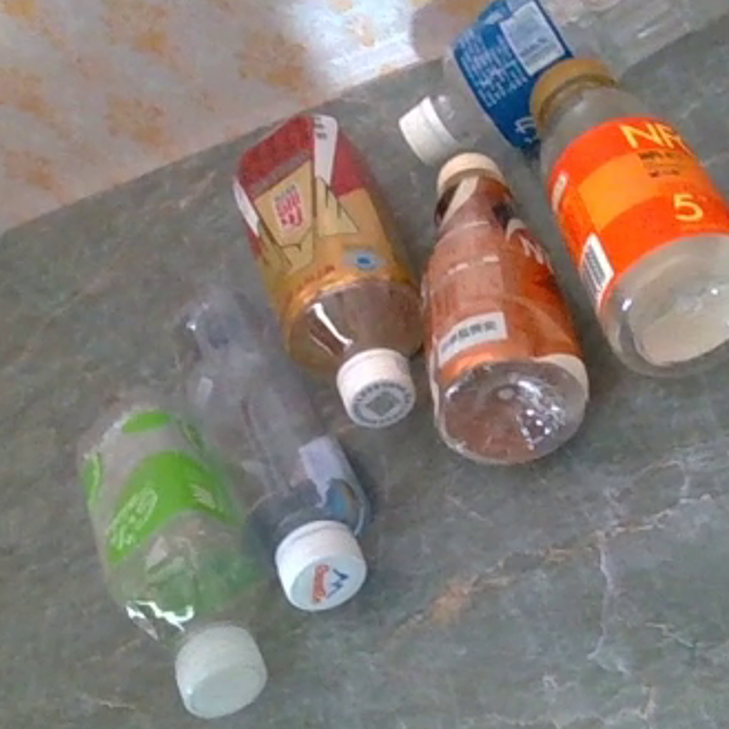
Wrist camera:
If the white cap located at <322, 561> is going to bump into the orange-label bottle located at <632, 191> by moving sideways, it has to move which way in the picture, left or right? right
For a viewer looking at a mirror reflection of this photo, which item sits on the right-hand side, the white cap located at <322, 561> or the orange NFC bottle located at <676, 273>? the white cap
